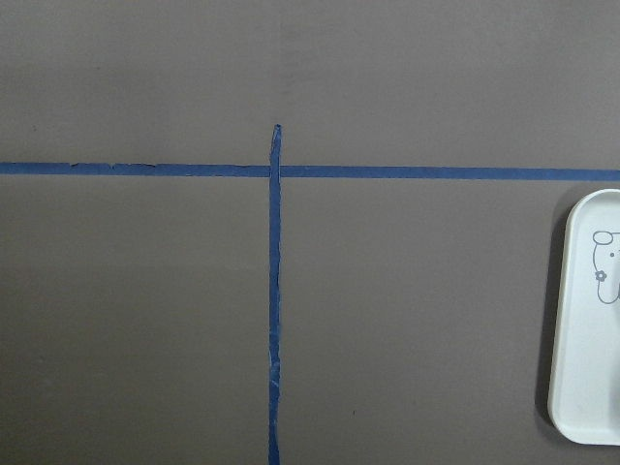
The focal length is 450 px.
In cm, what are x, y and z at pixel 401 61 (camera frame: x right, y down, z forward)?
(7.6, -14.5, 37.6)

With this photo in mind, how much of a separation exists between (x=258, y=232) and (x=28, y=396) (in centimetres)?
23.9

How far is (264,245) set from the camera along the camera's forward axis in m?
0.380

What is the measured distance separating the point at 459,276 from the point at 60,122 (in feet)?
1.171

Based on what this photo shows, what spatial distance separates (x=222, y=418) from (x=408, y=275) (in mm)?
202

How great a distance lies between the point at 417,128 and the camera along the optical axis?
380mm

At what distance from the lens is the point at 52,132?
1.204 feet

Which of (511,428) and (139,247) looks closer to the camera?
(139,247)

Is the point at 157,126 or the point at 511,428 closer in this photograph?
the point at 157,126

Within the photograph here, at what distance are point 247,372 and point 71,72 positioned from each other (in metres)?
0.287

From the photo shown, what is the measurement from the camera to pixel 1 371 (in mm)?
377

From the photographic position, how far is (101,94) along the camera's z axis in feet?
1.203

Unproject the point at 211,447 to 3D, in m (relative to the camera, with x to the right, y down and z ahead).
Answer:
(-0.085, 0.183, 0.389)

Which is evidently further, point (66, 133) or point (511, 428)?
point (511, 428)

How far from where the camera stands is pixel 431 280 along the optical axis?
389mm

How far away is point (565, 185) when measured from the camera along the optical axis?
0.388 metres

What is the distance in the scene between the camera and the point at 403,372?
0.393m

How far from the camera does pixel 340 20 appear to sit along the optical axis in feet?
1.218

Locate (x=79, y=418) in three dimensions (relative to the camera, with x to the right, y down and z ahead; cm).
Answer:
(-19.6, 15.6, 38.2)

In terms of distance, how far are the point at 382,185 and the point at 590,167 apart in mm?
182

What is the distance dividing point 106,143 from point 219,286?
149 millimetres
